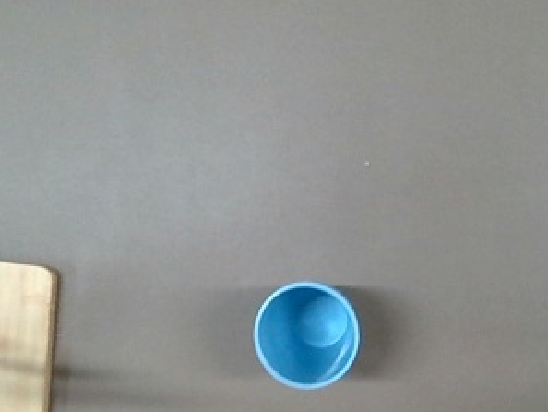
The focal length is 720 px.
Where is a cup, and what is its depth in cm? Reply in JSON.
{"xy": [307, 324], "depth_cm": 63.0}
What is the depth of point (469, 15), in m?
0.607
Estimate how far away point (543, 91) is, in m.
0.605
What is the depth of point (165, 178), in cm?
64.2
